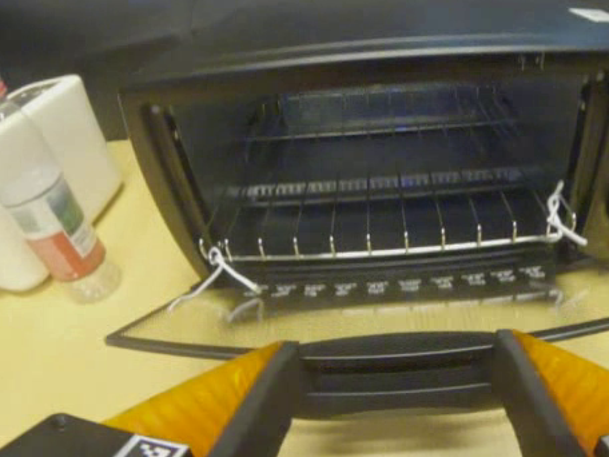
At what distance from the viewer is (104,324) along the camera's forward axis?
35.1 cm

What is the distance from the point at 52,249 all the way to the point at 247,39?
0.849 feet

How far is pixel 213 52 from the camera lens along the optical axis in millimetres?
238

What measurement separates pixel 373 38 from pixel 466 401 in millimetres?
208

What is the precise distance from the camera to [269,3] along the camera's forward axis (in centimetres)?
48.5

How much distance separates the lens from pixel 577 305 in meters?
0.254

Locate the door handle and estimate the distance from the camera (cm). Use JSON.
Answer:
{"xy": [395, 374], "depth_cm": 15.3}

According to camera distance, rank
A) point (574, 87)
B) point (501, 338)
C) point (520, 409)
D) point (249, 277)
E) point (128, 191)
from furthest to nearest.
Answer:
point (128, 191) → point (249, 277) → point (574, 87) → point (501, 338) → point (520, 409)

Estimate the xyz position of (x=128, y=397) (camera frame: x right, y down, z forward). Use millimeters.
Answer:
(-134, 146, 277)

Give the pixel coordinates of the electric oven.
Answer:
(398, 147)

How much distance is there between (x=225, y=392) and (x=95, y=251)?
11.71 inches

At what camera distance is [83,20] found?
0.524m

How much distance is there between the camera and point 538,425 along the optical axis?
8.9 cm

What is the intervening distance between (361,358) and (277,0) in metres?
0.511

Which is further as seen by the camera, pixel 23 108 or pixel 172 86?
pixel 23 108

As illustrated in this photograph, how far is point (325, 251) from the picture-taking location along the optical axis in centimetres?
32.7

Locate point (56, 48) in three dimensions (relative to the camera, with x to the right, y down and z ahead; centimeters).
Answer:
(-42.9, -30.1, 56.3)

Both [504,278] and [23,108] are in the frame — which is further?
[23,108]

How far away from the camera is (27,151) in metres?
0.288
